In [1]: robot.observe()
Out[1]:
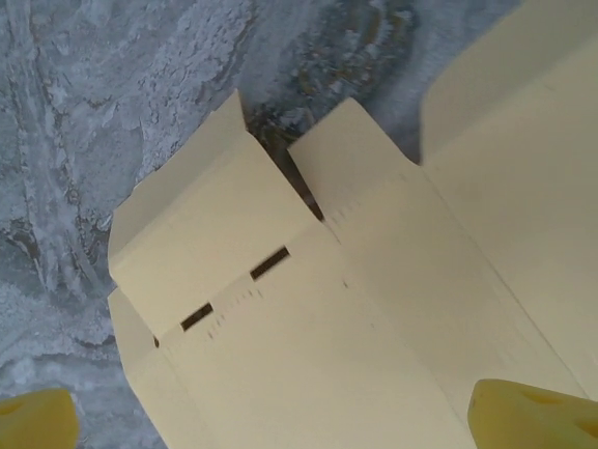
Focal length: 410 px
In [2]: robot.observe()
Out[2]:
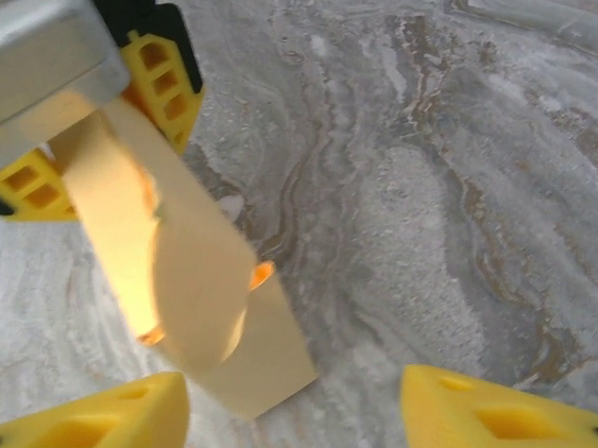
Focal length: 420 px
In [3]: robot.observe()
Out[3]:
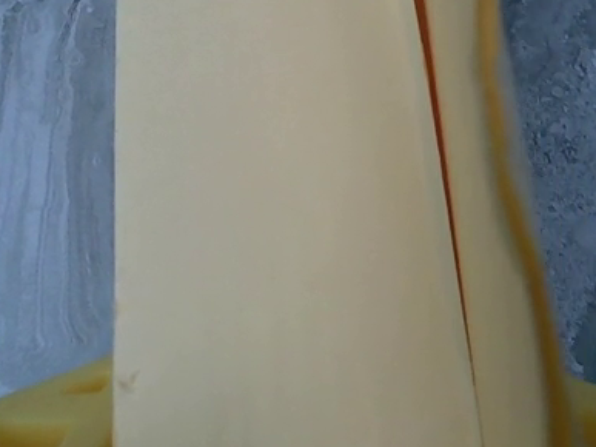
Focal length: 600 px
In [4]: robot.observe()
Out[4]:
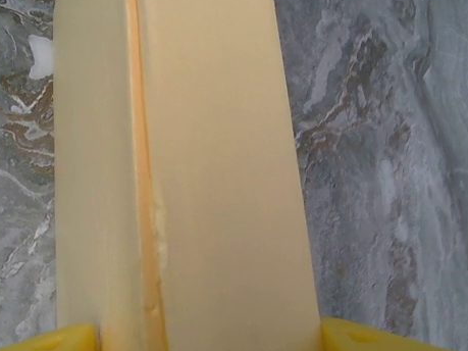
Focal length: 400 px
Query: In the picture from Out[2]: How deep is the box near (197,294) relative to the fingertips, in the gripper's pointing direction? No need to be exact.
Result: 4 cm in the pointing direction.
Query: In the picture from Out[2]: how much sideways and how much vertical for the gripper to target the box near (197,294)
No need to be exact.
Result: Move 3 cm to the left and 0 cm up.
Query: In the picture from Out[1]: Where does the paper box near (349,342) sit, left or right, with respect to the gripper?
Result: Pretty sure it's right.
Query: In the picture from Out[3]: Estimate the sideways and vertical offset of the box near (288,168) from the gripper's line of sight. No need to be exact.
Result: 0 cm to the left and 4 cm up should do it.
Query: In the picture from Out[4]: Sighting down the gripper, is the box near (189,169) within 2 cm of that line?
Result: nope
